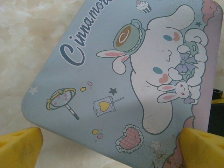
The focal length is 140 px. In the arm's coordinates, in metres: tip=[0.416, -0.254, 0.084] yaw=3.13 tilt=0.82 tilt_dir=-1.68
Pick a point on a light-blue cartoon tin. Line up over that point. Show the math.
Light-blue cartoon tin: pixel (87, 91)
Where the gripper would land: (110, 135)
Offset right in the picture ≈ -0.017 m
Offset up in the picture ≈ 0.031 m
Picture right, in the arm's axes = (cos(yaw), sin(yaw)) = (cos(3.13), sin(3.13)) = (-1.000, 0.012)
Picture up, in the arm's axes = (-sin(yaw), cos(yaw)) = (-0.012, -1.000)
Move = offset right × picture right + offset up × picture up = -0.017 × (-1.000, 0.012) + 0.031 × (-0.012, -1.000) = (0.017, -0.031) m
Goal = tip + move = (0.416, -0.254) + (0.017, -0.031) = (0.433, -0.285) m
Distance to move = √(0.017² + (-0.031)²) = 0.035 m
Already lined up (within 0.02 m)? 0.035 ≥ 0.02, so no
